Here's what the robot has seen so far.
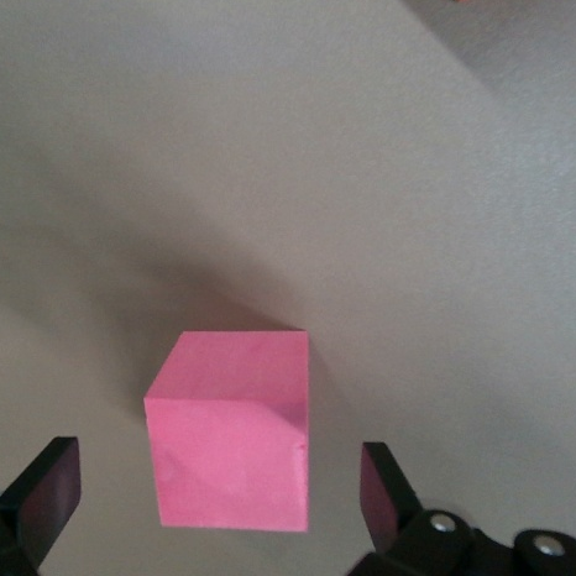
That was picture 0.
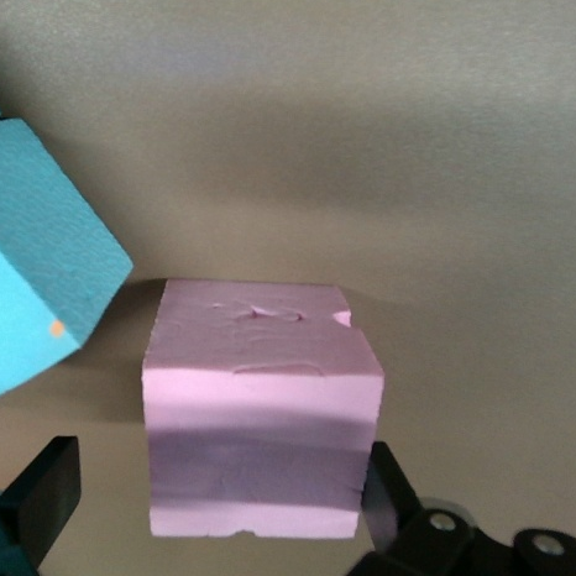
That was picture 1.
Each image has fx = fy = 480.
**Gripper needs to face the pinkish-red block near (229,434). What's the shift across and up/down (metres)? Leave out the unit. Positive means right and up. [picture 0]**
[+0.003, +0.010]

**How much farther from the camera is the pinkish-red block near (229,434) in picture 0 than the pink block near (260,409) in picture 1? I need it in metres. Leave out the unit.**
0.042

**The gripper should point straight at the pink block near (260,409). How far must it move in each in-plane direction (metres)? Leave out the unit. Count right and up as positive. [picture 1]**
[+0.013, +0.033]

